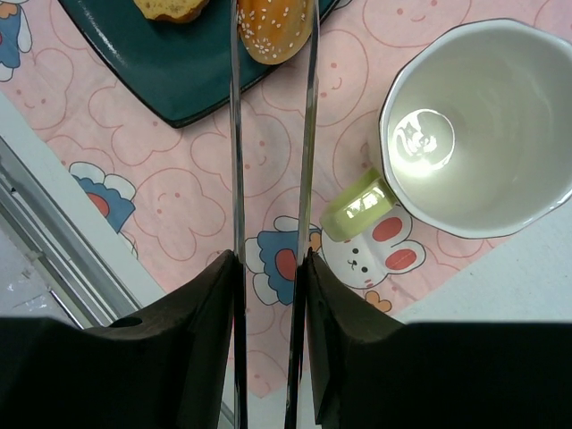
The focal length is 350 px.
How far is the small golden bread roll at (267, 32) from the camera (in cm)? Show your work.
Real size ≈ 4.1 cm
Edge pixels: (240, 32), (310, 32)
Size in the image = 310 − 240 = 70 px
Distance from the camera = focal length × real size / size in the image = 350 × 4.1 / 70 = 20.5 cm
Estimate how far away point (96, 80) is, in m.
0.27
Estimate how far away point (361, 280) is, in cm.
26.8
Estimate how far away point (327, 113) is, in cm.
24.7
